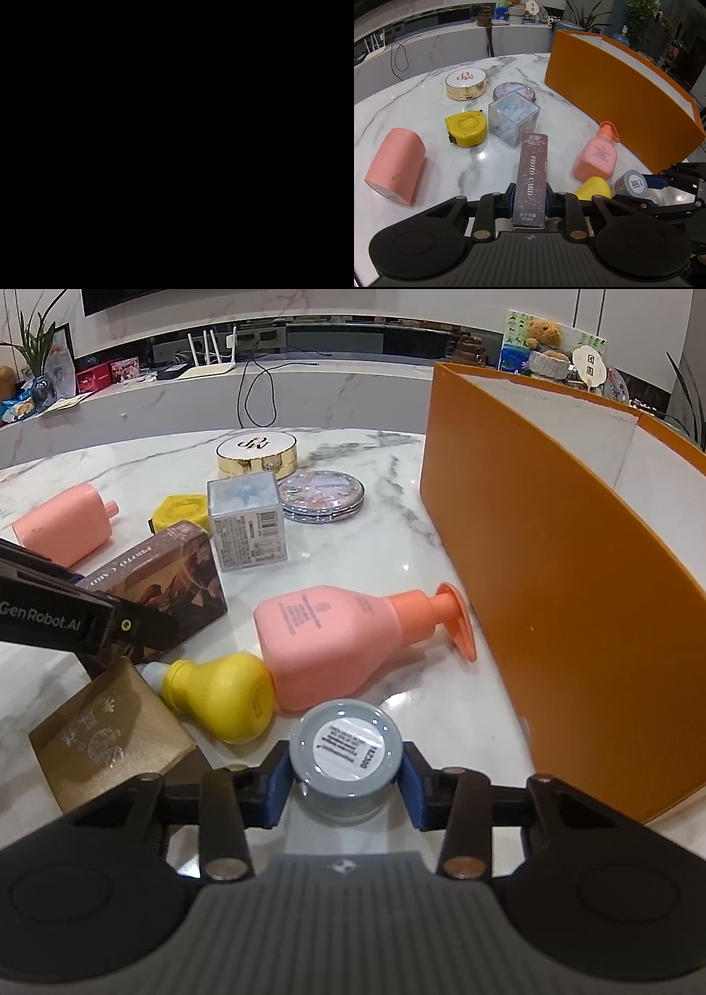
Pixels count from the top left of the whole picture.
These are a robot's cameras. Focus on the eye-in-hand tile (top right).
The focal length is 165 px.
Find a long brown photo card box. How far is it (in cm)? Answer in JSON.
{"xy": [533, 172], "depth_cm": 12.7}
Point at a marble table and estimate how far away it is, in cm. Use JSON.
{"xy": [420, 106], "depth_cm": 23.5}
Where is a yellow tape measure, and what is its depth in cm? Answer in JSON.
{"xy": [467, 128], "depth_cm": 19.4}
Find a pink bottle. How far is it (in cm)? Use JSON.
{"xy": [396, 167], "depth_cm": 11.6}
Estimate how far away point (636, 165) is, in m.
0.228
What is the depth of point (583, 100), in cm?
27.1
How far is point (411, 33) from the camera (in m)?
0.851
